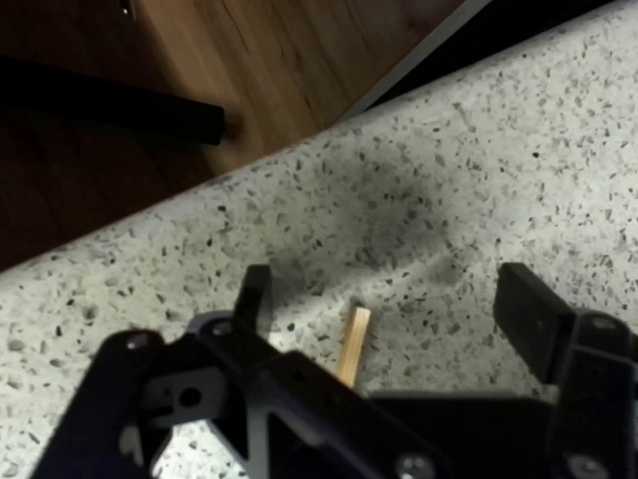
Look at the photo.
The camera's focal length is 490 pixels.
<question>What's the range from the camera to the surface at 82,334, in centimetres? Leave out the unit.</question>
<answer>15.0</answer>
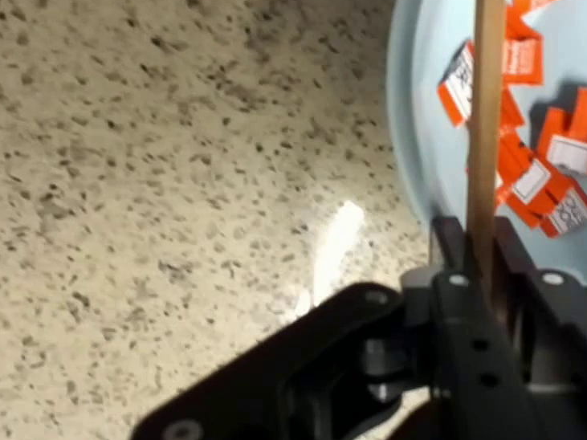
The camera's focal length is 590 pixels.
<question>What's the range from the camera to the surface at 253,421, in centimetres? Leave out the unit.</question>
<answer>9.0</answer>
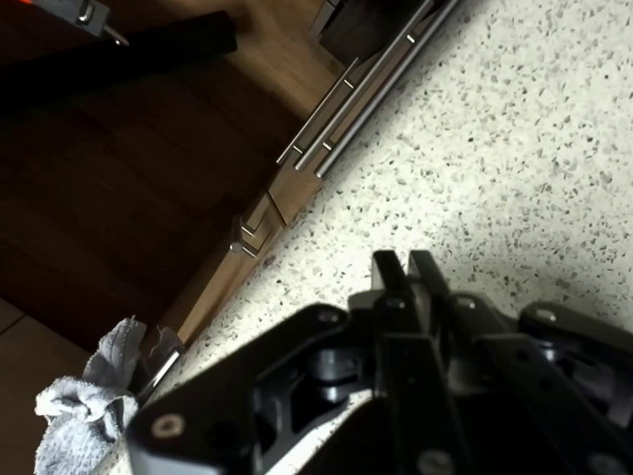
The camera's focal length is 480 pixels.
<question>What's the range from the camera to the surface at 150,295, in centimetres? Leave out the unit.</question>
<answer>111.6</answer>
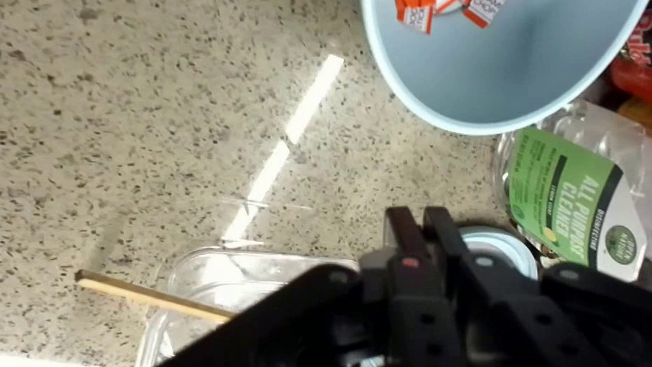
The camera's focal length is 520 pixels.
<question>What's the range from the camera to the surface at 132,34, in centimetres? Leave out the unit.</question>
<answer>28.5</answer>
